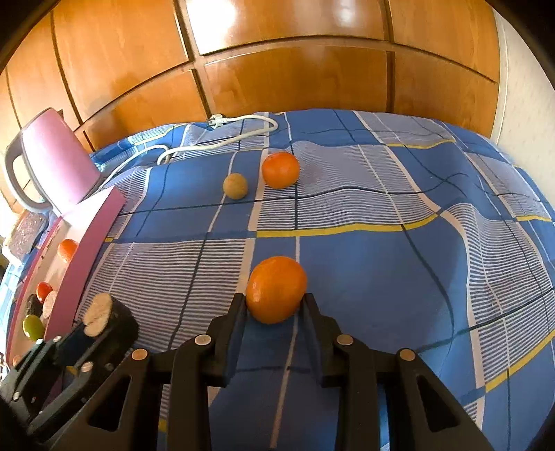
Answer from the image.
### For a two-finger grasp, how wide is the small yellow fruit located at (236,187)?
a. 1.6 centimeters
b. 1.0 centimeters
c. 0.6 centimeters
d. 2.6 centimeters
d. 2.6 centimeters

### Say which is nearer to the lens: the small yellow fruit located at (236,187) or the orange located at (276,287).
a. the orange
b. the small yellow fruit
a. the orange

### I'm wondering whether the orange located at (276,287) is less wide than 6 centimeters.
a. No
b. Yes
b. Yes

